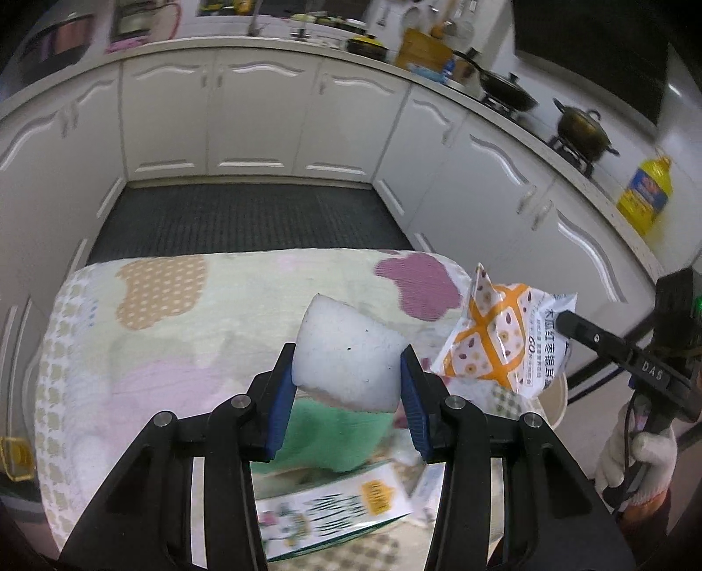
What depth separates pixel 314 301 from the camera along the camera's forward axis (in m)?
0.118

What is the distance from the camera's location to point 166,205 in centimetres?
100.8

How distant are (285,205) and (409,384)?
1267mm

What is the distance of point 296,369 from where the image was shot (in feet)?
0.331

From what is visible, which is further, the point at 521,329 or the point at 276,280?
the point at 276,280

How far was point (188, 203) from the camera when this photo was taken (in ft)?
3.471

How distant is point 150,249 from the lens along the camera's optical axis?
33.17 inches

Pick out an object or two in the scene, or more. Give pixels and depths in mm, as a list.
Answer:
- foam block (348,353): 107 mm

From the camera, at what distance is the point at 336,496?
0.465ft

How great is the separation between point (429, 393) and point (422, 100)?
1.330 metres

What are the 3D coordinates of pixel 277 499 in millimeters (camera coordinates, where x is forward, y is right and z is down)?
(132, -46, 138)

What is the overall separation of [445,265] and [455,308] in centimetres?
8.8

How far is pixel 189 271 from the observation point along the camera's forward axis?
26.4 centimetres

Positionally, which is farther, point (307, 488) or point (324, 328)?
point (307, 488)

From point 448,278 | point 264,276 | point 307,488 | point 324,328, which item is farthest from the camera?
point 448,278

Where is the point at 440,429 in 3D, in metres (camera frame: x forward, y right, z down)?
(0.068, 0.027, 0.042)

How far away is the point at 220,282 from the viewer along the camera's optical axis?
270mm

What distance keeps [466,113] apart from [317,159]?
78.8 cm
